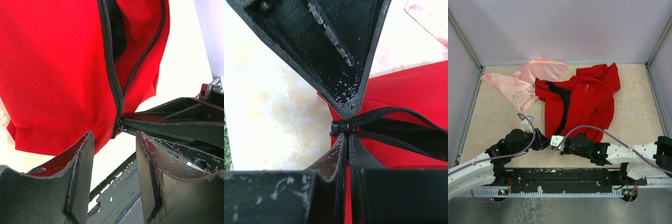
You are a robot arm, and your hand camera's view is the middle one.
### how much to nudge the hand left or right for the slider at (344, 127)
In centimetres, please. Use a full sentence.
The left-right offset of the slider at (344, 127) with respect to the end effector is 0.4cm to the left.

